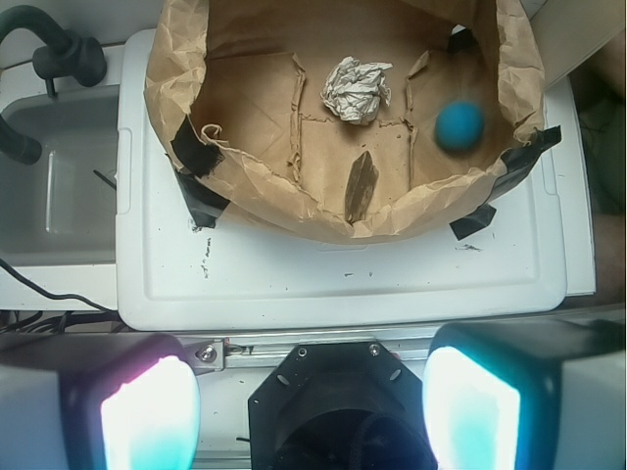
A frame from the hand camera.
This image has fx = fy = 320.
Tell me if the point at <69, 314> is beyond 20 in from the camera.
no
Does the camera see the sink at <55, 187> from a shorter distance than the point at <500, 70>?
no
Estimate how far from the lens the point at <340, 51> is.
306 mm
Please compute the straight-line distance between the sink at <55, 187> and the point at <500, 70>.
483 mm
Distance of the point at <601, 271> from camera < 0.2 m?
no
